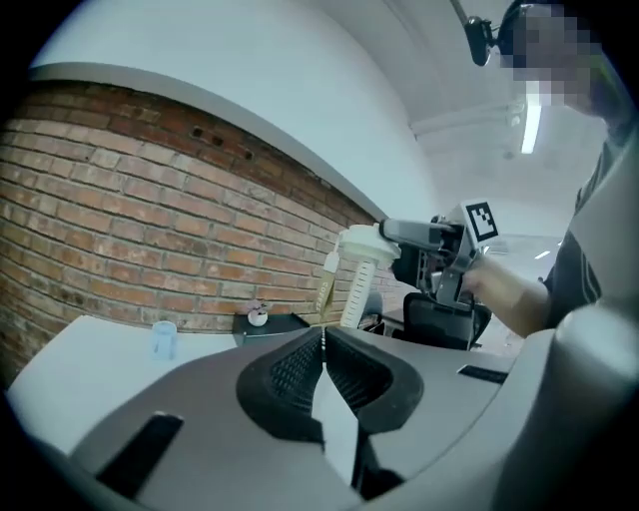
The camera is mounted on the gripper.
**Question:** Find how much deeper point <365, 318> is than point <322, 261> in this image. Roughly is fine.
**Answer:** 31 cm farther.

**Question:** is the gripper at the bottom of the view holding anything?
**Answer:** no, nothing that i can see

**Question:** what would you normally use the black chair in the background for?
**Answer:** sitting on

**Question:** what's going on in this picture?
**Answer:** a wide-angle gripper camera view shows a white table by a brick wall, with a person on the right holding a device with a black and white square marker on it.

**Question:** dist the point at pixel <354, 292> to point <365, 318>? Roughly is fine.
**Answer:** Around 98 cm.

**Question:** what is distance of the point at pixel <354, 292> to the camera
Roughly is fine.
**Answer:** 19 cm from the camera.

